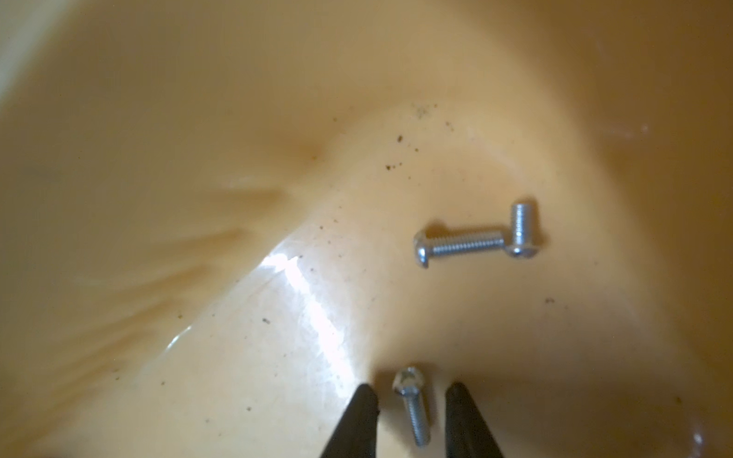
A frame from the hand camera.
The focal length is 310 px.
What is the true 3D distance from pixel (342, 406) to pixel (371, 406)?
1.5 cm.
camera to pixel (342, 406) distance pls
9.7 cm.
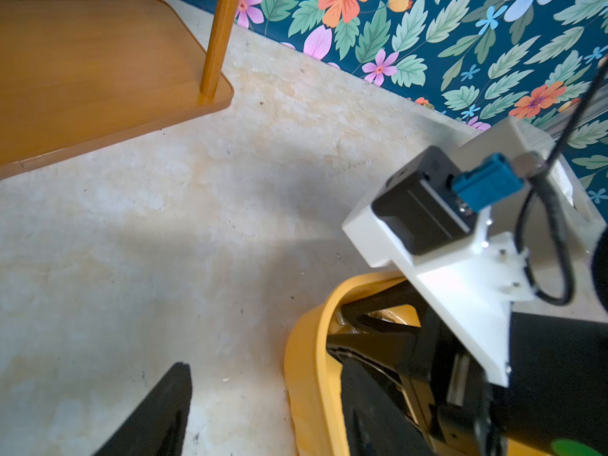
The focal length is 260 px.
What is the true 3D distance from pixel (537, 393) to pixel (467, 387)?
2.3 cm.
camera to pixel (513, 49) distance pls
47.4 cm.
